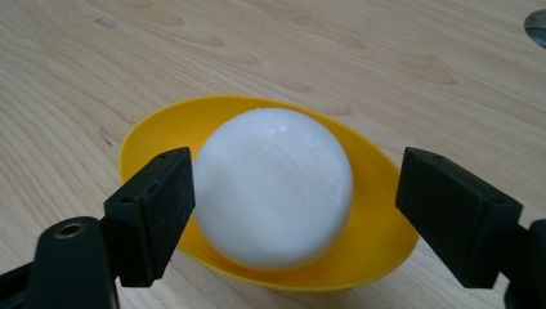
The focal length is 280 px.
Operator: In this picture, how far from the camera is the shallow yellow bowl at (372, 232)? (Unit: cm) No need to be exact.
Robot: 12 centimetres.
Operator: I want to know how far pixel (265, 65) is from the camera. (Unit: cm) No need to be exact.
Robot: 21 centimetres.
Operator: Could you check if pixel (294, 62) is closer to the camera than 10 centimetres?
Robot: No.
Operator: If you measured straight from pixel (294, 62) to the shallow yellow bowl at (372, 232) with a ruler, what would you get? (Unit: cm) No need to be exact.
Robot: 14 centimetres.
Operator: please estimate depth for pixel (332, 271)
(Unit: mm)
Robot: 110 millimetres.
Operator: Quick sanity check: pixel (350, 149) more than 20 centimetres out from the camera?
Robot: No.
